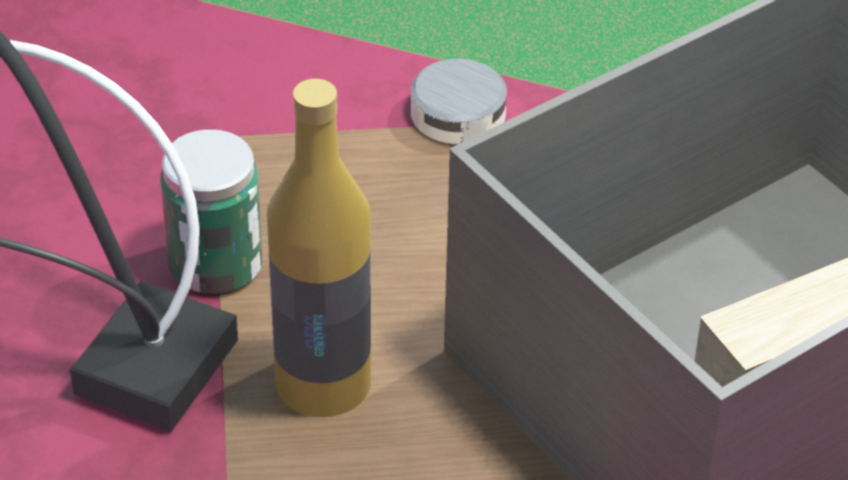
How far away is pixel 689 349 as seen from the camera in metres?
1.756

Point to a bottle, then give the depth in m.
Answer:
(320,268), 1.587 m

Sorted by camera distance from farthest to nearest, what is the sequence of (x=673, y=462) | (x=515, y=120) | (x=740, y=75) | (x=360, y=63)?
(x=360, y=63) → (x=740, y=75) → (x=515, y=120) → (x=673, y=462)

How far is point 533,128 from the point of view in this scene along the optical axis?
1635 millimetres

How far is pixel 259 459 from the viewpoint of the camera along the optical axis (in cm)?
167.2

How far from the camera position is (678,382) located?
146.6 cm

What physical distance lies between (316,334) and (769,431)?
0.352 meters

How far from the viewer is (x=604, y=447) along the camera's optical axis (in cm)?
159.3

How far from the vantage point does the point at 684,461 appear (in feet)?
4.933

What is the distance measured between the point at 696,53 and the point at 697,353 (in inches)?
9.25

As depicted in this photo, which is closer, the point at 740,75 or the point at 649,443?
the point at 649,443

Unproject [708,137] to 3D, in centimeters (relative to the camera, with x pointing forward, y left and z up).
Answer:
(179.1, -23.4, 8.4)

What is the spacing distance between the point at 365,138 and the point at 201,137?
22.2 centimetres

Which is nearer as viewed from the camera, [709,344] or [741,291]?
[709,344]

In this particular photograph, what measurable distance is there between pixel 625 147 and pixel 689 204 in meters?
0.134

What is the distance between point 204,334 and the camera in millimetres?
1719

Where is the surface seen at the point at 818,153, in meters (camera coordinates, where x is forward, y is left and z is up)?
(1.897, -0.343, 0.075)

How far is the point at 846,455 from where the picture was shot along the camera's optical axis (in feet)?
5.254
